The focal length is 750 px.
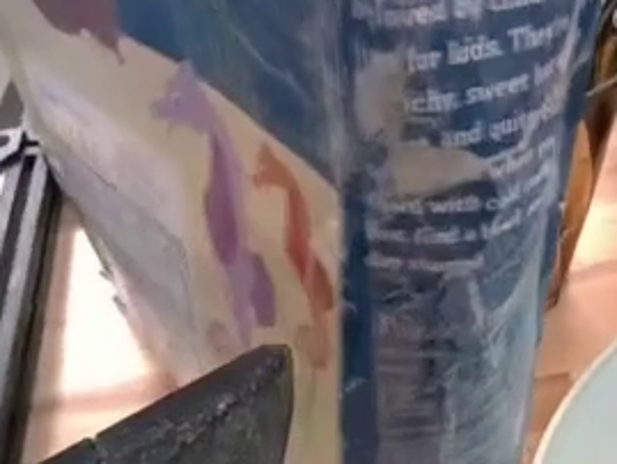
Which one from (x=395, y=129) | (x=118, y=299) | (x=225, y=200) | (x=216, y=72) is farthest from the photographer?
(x=118, y=299)

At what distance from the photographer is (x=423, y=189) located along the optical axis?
0.119m

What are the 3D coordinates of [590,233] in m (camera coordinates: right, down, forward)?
(0.126, 0.000, 0.318)

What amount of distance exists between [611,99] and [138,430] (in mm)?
201

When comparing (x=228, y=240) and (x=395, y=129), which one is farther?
(x=228, y=240)

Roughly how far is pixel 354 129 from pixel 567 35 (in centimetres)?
3.7

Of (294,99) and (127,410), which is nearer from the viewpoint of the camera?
(294,99)

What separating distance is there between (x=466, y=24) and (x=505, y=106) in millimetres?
17

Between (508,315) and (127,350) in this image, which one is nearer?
(508,315)

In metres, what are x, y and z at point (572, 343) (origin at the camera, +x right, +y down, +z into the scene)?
(0.103, 0.044, 0.278)

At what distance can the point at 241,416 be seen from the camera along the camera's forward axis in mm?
89

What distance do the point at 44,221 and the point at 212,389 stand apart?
0.974ft

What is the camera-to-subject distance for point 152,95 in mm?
159

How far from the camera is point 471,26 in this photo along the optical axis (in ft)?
0.337

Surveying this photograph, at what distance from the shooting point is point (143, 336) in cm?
29.2

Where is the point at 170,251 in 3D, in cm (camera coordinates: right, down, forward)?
(-3.4, 0.5, 20.0)

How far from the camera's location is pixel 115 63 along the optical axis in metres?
0.167

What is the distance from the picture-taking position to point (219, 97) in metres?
0.135

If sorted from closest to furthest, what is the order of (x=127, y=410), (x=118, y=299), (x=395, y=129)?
(x=395, y=129) < (x=127, y=410) < (x=118, y=299)

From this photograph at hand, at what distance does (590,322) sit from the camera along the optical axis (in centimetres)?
28.4

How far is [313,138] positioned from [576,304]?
0.693ft

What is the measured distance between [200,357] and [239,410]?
0.146 metres

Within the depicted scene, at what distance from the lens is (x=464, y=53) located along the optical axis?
0.346 feet
